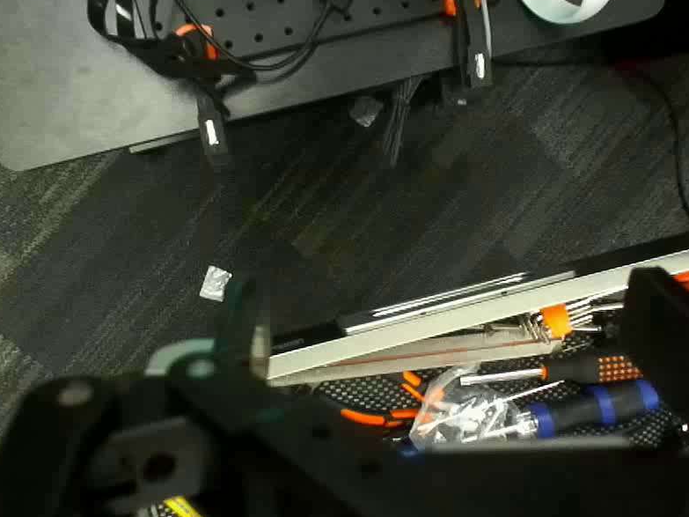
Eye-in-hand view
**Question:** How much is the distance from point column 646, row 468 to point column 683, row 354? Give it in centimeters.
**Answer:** The distance is about 5.4 centimeters.

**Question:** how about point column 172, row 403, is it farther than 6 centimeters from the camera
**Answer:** yep

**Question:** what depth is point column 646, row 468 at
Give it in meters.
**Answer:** Around 0.089 meters.

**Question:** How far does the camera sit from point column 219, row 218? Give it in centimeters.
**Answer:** Around 142.6 centimeters.

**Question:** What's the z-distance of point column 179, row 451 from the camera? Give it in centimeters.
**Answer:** Roughly 11.1 centimeters from the viewpoint.

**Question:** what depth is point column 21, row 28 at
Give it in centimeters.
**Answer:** It's roughly 56.8 centimeters from the lens.

